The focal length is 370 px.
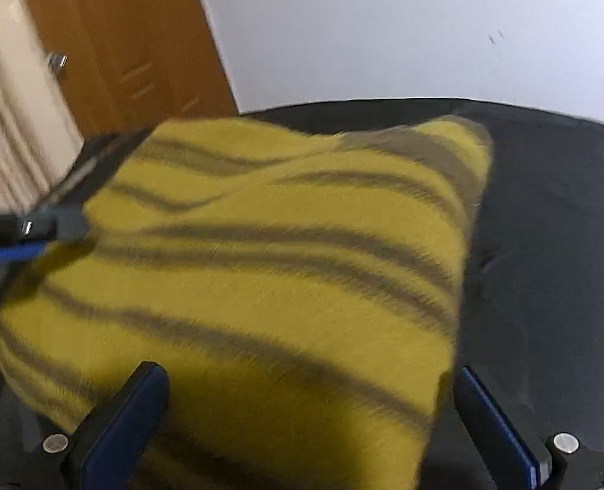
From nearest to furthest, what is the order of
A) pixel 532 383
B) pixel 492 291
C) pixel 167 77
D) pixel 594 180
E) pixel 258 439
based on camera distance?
pixel 258 439, pixel 532 383, pixel 492 291, pixel 594 180, pixel 167 77

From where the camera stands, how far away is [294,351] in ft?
0.355

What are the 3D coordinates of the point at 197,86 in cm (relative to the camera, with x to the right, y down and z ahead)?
(-51.1, -78.1, 168.1)

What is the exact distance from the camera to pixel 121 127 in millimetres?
1339

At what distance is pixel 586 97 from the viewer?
3.528ft

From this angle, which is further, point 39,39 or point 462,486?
point 39,39

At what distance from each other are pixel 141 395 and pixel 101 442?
2.4 cm

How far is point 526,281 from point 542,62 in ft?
4.597

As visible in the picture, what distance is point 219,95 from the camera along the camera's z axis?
1.820 metres

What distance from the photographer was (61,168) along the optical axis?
895 mm

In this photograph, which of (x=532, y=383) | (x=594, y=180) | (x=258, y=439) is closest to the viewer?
(x=258, y=439)

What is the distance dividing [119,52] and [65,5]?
33.2 cm

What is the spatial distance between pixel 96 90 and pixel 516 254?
1462 millimetres

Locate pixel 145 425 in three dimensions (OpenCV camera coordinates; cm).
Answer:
(-4.5, 5.1, 9.1)

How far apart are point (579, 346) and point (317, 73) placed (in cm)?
168.9

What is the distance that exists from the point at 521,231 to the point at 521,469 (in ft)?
0.619

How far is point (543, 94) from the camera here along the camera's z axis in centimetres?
117.3

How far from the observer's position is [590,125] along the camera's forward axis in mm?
286

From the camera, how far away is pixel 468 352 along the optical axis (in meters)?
0.165

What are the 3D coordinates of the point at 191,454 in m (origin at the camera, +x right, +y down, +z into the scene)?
(-0.036, 0.068, 0.105)

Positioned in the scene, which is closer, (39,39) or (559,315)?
(559,315)

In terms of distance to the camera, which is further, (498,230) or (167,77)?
(167,77)

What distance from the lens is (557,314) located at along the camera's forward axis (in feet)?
0.539
